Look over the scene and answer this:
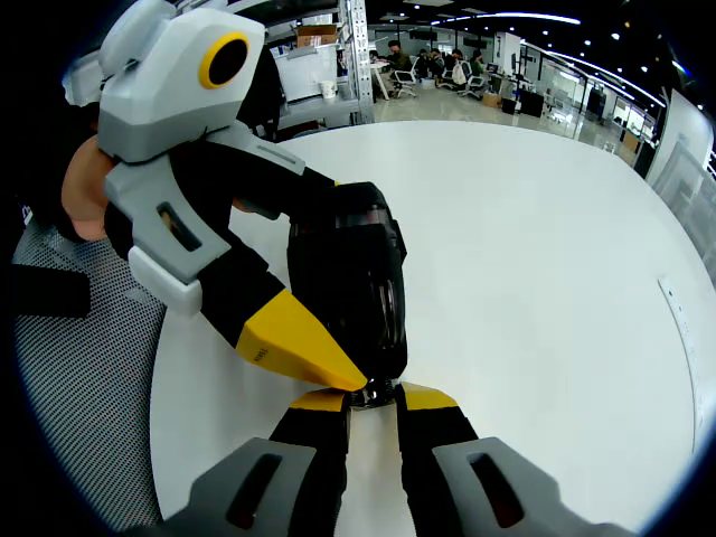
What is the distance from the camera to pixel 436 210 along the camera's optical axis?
21.0 centimetres

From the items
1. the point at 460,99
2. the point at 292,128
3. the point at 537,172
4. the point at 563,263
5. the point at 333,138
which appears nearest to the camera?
the point at 563,263

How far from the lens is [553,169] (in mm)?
267

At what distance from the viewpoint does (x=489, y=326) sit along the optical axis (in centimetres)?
13.9

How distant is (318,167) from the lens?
284 millimetres

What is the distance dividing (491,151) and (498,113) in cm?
378.9

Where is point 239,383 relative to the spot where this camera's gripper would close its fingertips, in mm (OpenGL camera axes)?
(-87, -9, -3)

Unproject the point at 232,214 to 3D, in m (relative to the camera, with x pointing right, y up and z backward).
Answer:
(-0.159, 0.073, -0.244)

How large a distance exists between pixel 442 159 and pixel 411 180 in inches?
3.00

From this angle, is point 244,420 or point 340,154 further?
point 340,154

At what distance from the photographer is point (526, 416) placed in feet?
0.325

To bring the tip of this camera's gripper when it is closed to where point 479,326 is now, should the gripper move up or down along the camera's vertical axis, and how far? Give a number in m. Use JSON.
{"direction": "up", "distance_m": 0.029}

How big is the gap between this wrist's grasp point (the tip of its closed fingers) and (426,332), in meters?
0.046

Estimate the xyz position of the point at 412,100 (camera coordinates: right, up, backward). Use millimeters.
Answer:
(734, 2788, -2981)

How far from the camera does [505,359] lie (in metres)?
0.124

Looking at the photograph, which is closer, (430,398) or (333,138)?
(430,398)

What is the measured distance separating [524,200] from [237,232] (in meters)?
0.316

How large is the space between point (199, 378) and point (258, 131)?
3.029 ft

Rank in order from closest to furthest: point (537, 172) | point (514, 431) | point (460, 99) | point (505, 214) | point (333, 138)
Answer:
point (514, 431) < point (505, 214) < point (537, 172) < point (333, 138) < point (460, 99)

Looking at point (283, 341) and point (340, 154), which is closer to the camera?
point (283, 341)

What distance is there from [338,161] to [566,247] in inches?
11.39

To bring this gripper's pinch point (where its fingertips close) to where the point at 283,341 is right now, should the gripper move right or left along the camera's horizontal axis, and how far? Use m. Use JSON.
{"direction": "left", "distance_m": 0.029}

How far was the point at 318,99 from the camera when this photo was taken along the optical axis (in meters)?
0.838

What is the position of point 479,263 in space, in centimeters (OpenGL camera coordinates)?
(8.8, 0.9, -17.0)

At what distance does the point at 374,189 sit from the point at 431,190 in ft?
0.525

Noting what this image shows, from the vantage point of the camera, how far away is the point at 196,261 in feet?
0.197

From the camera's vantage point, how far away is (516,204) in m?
0.212
